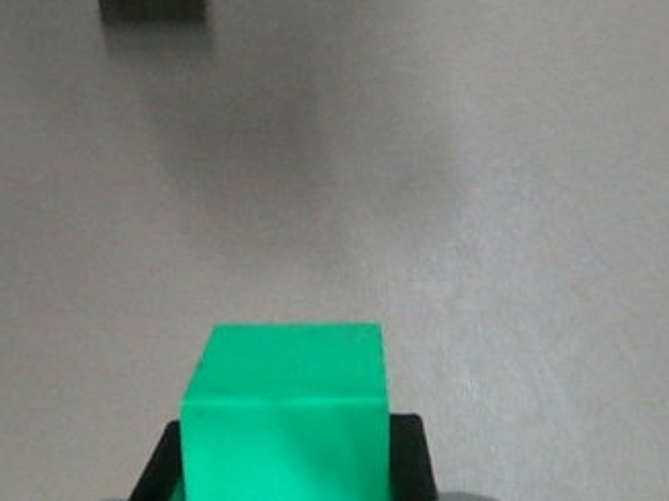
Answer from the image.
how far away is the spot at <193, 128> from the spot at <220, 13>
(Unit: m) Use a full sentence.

The direct distance between the spot at <220, 13> and the spot at <193, 128> works out to 0.038 m.

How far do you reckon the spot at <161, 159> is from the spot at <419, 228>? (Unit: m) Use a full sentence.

In the real scene, the spot at <161, 159> and the spot at <419, 228> are separated by 0.088 m, point to point.

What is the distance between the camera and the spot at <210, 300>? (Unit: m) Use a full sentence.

The spot at <210, 300> appears at a camera distance of 0.269 m.

